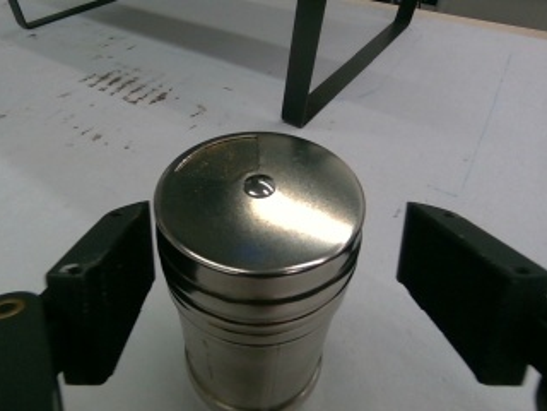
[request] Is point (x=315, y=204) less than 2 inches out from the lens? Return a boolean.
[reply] False
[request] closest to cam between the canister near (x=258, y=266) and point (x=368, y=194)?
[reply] The canister near (x=258, y=266), it seems.
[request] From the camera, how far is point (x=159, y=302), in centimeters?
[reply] 13.8 centimeters or so.
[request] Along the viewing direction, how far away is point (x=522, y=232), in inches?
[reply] Depth: 6.9 inches.
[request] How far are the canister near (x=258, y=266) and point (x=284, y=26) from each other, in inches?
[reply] About 13.4 inches apart.
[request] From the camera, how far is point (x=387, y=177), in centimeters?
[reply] Its depth is about 19.7 centimeters.
